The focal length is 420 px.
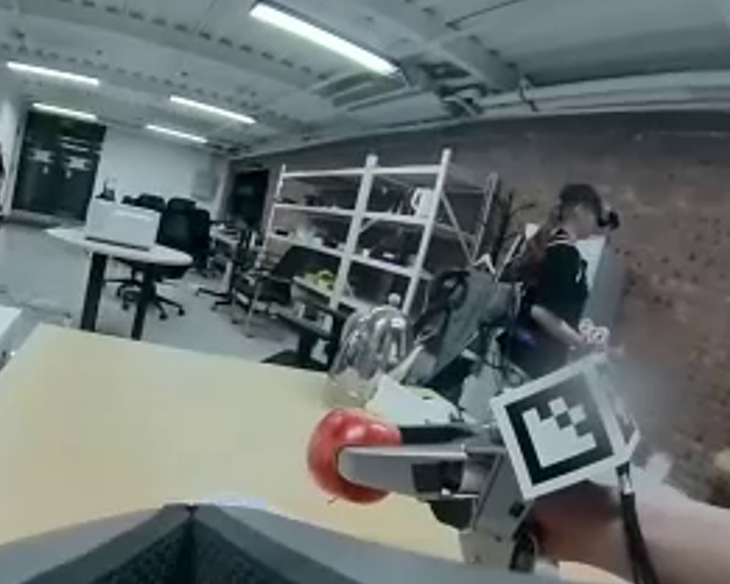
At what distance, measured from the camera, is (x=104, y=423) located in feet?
1.50

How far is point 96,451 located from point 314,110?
5.47 metres

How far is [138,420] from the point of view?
49.9 cm

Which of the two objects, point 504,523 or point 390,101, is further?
point 390,101

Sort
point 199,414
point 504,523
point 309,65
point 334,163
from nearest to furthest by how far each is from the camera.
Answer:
point 504,523
point 199,414
point 309,65
point 334,163

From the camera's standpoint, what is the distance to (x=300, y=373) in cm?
96.2

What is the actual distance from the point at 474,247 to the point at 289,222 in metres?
2.41

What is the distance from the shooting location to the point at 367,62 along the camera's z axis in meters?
3.13

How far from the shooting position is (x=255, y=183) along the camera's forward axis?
16.204 feet

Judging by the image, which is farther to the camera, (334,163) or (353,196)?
(334,163)

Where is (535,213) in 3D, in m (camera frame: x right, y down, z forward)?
(1.347, -0.597, 3.492)

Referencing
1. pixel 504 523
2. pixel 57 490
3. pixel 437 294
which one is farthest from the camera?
pixel 437 294

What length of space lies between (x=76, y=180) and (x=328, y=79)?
3.32 metres

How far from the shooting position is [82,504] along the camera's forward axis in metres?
0.31

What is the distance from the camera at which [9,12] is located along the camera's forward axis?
2.59 m

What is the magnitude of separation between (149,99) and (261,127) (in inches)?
59.83

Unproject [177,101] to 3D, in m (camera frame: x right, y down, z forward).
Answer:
(-2.172, -2.458, 4.702)

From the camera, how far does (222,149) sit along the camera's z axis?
5509mm

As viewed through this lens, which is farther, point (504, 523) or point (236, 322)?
point (236, 322)

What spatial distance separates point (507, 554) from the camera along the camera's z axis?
0.908 feet

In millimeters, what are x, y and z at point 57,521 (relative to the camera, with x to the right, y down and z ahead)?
(-255, 212, 275)

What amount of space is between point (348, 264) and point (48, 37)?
13.848ft

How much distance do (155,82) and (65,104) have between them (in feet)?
3.90
